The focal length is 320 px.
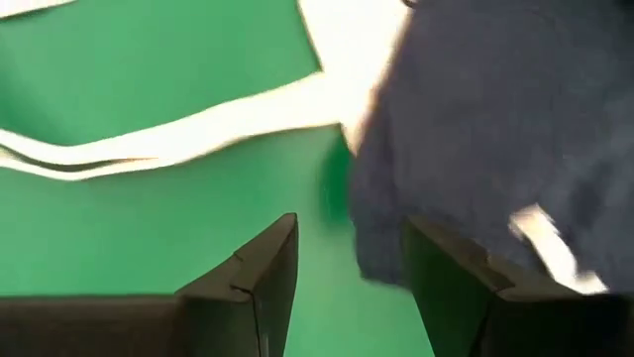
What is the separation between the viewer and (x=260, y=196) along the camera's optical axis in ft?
0.763

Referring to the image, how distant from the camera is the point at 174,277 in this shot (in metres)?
0.227

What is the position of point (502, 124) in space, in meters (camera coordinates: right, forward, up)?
(0.108, 0.183, 0.032)

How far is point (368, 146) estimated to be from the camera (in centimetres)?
21.9

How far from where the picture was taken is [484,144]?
0.602ft

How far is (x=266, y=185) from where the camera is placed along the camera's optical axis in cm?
23.3

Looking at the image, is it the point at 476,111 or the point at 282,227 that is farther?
the point at 476,111

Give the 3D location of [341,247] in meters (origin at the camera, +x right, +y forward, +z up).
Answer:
(0.021, 0.248, -0.052)

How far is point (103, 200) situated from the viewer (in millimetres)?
213

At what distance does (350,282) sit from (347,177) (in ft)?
0.273

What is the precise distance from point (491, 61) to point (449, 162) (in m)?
0.071

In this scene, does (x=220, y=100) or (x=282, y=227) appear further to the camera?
(x=220, y=100)

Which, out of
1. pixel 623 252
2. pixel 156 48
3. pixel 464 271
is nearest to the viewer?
pixel 464 271

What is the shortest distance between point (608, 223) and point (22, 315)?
0.212m

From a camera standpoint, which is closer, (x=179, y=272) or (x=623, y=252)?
(x=623, y=252)

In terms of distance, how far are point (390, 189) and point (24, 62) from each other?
0.241 m

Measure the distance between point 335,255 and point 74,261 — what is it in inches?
7.10

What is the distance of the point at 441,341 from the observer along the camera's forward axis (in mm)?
79

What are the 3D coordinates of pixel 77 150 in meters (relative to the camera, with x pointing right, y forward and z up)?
(-0.151, 0.203, 0.019)

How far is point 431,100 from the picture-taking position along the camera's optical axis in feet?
0.688

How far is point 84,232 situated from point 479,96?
0.269 meters

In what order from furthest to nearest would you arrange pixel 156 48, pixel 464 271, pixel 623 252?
1. pixel 156 48
2. pixel 623 252
3. pixel 464 271

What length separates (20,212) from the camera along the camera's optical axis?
203 mm
